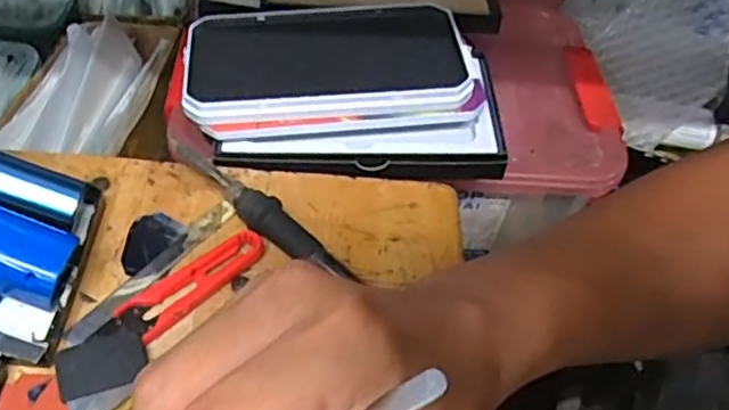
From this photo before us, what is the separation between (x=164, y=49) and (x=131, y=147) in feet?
0.304

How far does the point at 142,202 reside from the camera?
0.390 metres

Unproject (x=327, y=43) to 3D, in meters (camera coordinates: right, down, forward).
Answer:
(-0.025, -0.106, 0.462)

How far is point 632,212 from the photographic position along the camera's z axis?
0.339 meters

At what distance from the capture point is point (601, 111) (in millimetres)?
519

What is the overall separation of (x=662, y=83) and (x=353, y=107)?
0.311 meters

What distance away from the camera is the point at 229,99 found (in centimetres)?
41.0

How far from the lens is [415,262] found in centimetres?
38.5

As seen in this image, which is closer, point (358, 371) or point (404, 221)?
point (358, 371)

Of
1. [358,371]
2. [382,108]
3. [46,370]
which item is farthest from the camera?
[382,108]

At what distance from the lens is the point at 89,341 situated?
12.88 inches

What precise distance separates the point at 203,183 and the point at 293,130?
2.52 inches

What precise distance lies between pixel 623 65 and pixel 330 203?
320 millimetres

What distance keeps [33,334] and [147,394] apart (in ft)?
0.535

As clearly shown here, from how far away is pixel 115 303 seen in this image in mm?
344

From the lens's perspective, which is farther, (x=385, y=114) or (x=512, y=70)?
(x=512, y=70)

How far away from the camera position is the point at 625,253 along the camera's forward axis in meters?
0.314

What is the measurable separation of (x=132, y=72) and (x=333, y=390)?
0.463m

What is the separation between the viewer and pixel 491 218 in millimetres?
514

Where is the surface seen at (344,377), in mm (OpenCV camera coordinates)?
(-6, 46, 190)

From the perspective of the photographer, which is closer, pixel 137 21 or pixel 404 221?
pixel 404 221

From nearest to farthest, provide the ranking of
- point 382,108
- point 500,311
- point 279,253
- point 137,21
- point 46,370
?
point 500,311 < point 46,370 < point 279,253 < point 382,108 < point 137,21

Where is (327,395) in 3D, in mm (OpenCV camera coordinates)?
(-10, 51, 189)
